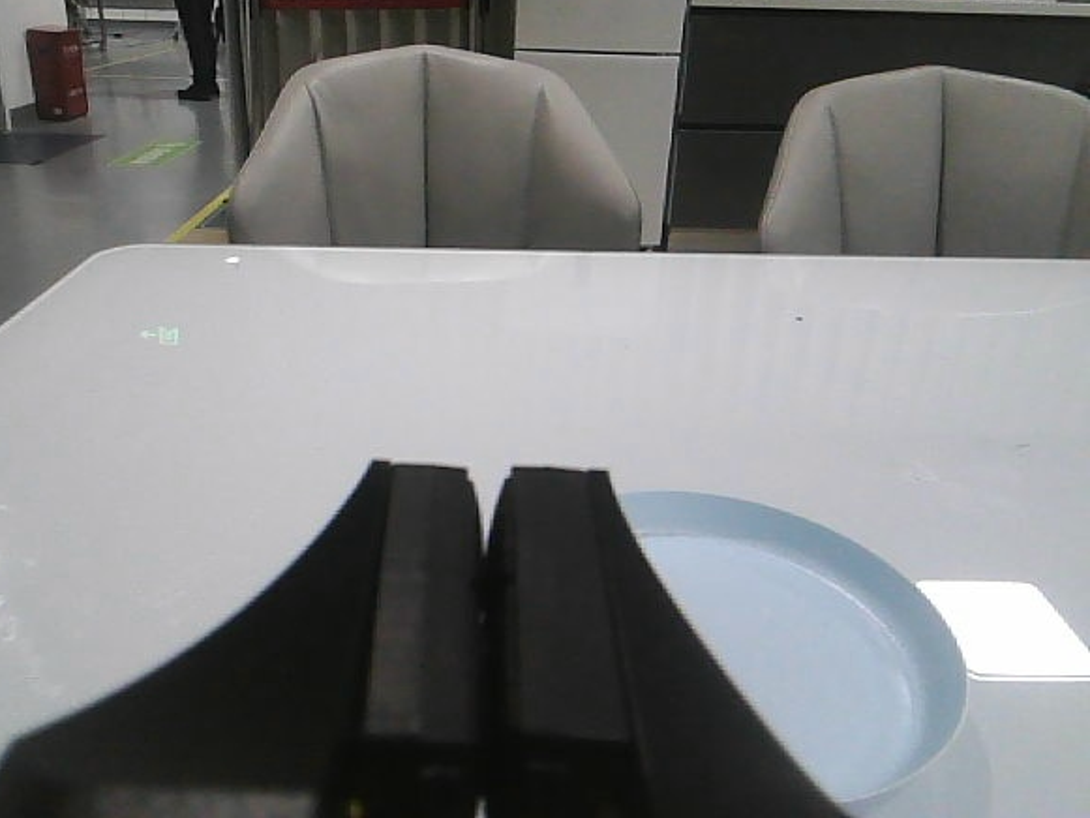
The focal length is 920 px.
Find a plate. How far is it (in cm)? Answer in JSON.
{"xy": [912, 638], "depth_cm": 39.0}
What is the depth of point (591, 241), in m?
1.108
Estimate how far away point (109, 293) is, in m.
0.778
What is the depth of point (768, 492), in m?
0.502
